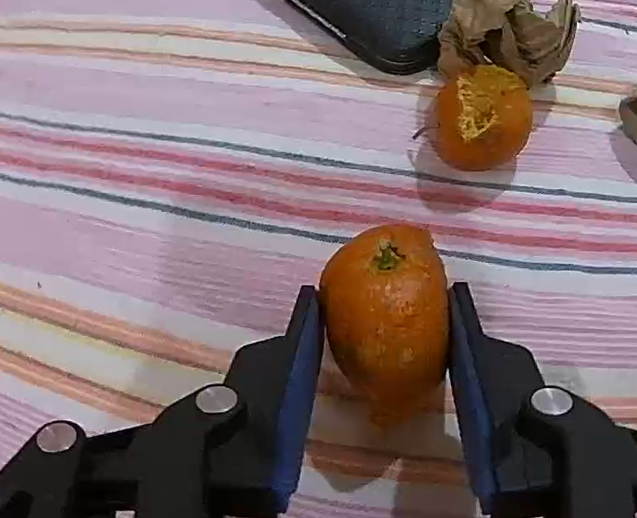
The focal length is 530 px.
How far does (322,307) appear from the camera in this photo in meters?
0.116

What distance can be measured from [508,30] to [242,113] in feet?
0.318

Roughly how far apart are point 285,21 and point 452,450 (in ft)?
0.598

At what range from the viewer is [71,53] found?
21.2 centimetres

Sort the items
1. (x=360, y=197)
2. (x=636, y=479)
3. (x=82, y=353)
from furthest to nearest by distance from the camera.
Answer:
(x=360, y=197) → (x=82, y=353) → (x=636, y=479)

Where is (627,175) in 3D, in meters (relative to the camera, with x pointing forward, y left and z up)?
(0.157, -0.104, 0.025)

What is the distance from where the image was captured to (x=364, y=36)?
0.192m

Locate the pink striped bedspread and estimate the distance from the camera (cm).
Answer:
(37, 158), 17.9 cm

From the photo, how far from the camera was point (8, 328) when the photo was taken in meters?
0.142

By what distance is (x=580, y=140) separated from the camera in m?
0.167

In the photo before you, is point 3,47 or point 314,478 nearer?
point 314,478

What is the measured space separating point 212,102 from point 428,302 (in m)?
0.122

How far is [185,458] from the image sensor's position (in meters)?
0.071

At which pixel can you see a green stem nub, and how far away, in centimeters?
[388, 255], 11.1 centimeters

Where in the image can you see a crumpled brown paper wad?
(508, 20)

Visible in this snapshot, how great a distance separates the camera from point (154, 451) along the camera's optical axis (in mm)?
72

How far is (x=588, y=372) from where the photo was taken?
0.123 metres

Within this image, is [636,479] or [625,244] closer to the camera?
[636,479]

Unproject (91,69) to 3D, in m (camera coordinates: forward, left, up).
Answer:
(0.204, 0.100, 0.077)

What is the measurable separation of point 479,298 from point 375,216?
39 millimetres
